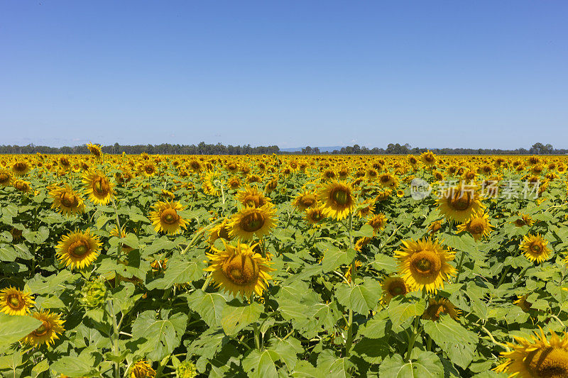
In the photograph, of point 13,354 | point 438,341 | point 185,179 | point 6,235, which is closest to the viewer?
point 438,341

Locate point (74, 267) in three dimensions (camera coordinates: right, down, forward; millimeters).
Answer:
(-2401, 894, 3420)

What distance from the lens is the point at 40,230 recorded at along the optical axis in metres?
5.74

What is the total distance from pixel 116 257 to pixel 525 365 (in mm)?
3424

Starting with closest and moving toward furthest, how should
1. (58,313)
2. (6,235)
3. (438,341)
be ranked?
(438,341), (58,313), (6,235)

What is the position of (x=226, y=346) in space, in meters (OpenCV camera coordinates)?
(-0.49, 1.34, 2.55)

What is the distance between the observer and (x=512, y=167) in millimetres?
12742

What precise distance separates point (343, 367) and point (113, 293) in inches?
85.3

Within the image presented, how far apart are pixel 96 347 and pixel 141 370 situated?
399 millimetres

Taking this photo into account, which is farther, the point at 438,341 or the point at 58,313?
the point at 58,313

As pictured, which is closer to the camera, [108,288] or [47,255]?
[108,288]

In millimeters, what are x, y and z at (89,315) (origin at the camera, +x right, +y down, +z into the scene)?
(-1168, 757, 1790)

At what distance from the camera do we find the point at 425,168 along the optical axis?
12.0 meters

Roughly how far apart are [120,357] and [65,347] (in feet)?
4.51

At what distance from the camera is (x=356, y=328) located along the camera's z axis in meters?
2.76

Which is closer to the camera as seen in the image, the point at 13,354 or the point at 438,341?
the point at 438,341

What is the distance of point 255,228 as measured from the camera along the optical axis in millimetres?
2486

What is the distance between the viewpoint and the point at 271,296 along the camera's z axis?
100 inches

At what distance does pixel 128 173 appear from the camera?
8.94m

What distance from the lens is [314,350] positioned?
113 inches

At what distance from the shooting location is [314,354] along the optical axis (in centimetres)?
298

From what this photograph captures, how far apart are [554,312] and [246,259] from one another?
3.53 m

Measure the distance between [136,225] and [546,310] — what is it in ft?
20.1
